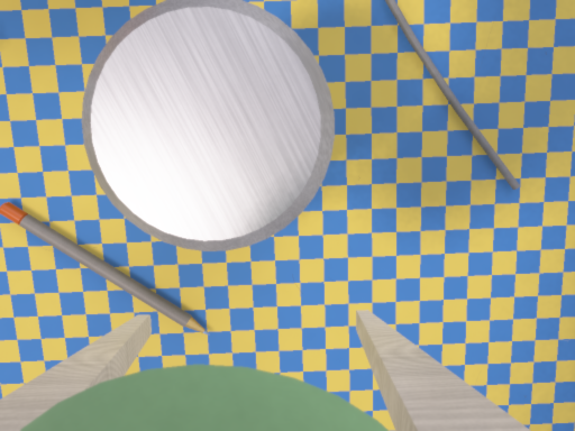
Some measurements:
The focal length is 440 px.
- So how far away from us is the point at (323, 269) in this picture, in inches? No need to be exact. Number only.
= 10
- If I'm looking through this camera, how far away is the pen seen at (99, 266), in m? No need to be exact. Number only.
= 0.24
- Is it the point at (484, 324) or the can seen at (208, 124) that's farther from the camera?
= point at (484, 324)
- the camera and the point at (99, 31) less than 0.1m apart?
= No.
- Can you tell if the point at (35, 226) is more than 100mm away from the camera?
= Yes.
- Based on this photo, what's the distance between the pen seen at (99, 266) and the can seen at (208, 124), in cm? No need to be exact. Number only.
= 16
